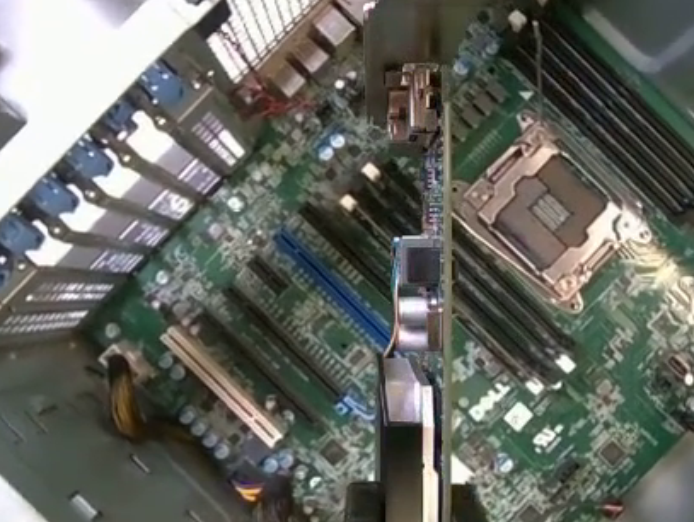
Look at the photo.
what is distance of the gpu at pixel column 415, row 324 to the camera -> approximately 0.162m
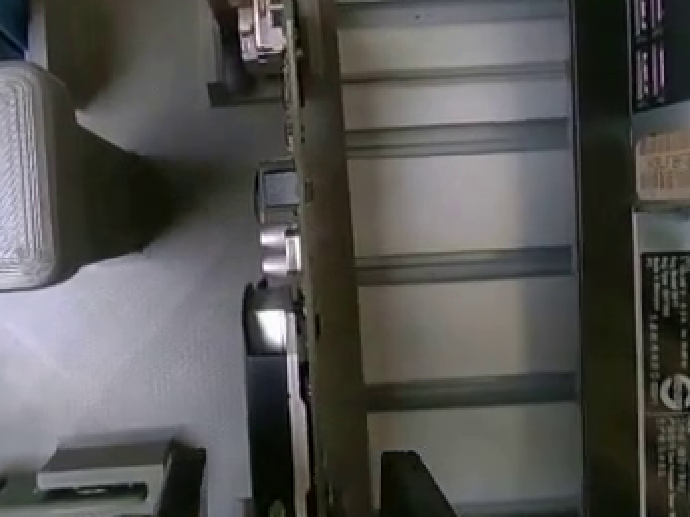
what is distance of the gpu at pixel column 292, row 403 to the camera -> approximately 0.162m
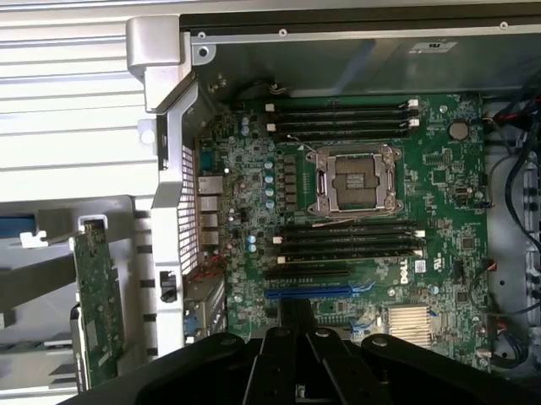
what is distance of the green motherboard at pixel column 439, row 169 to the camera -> approximately 0.355m
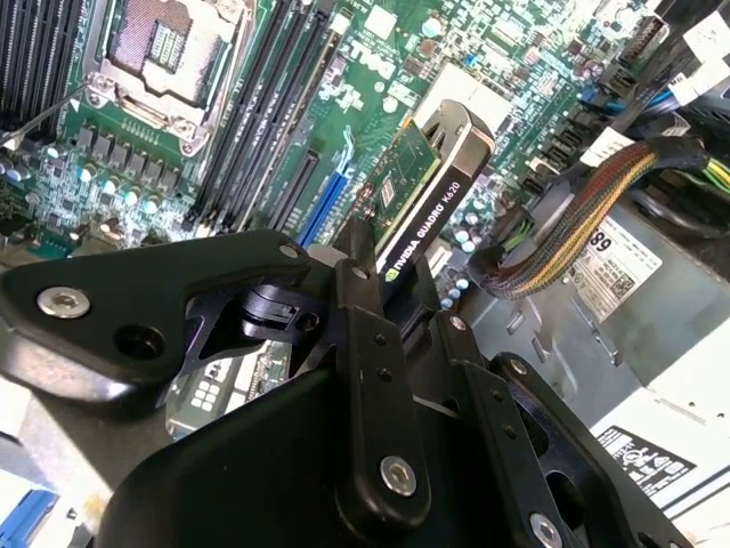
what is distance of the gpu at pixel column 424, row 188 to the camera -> approximately 0.126m
